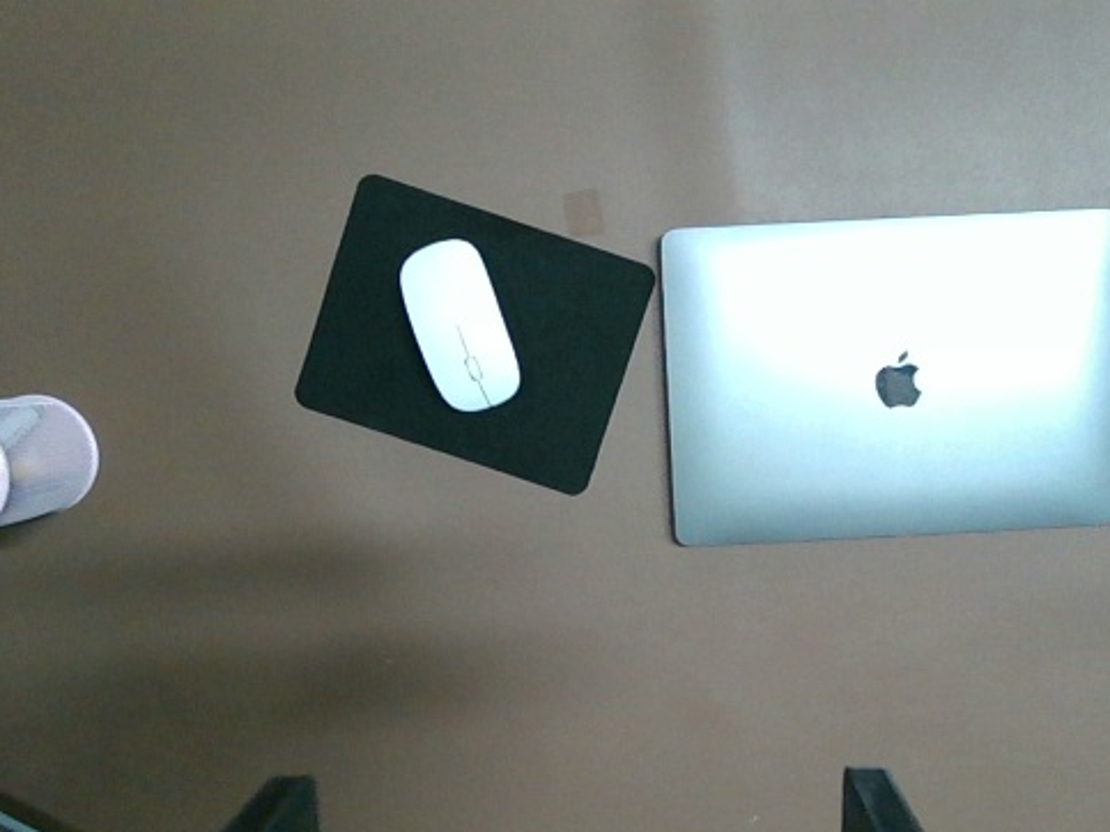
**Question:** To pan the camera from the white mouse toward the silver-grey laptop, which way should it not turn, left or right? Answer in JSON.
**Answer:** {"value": "left"}

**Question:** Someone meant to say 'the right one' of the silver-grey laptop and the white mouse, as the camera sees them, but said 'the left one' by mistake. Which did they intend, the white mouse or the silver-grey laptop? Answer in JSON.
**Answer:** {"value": "the silver-grey laptop"}

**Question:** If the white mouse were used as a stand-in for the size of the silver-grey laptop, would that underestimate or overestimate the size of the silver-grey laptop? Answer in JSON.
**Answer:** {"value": "underestimate"}

